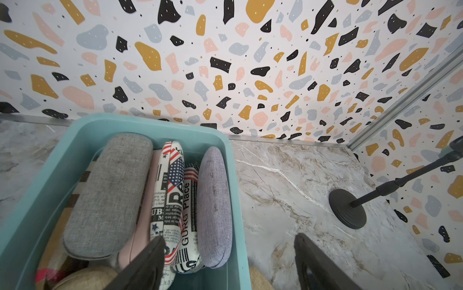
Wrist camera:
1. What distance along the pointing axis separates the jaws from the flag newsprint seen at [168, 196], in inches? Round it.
4 in
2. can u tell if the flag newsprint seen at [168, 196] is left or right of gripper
Left
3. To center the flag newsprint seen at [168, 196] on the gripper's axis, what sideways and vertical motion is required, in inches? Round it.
Left 3 in; down 2 in
